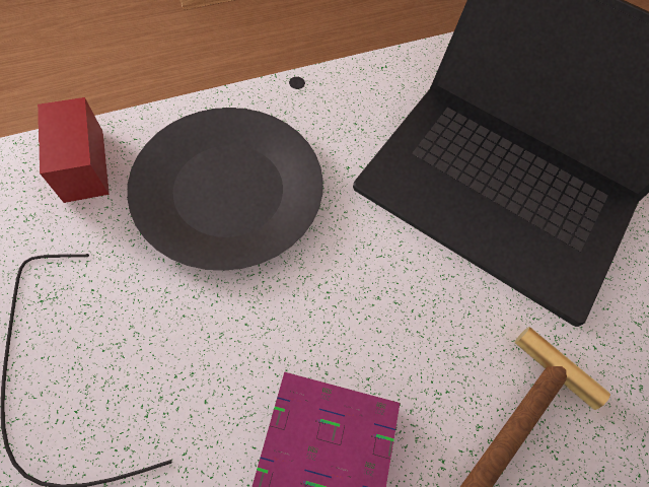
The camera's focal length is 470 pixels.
1. the depth at the hammer at (534, 406) in metres? Digits only.
0.524
2. How far back from the lens is pixel (616, 404) in metres? Digits only.
0.556
3. Need depth of the plate at (224, 189) from the camera. Report lengths in metres. Digits only.
0.645
4. camera to the block at (72, 150) distance pls
Report lengths in metres. Digits only.
0.581
5. Work out how far the block at (72, 150) is from the plate at (224, 189). Report lengths in metres. Digits only.
0.189
6. Along the viewing direction, how far away is pixel (109, 454) in metres? Digits only.
0.497
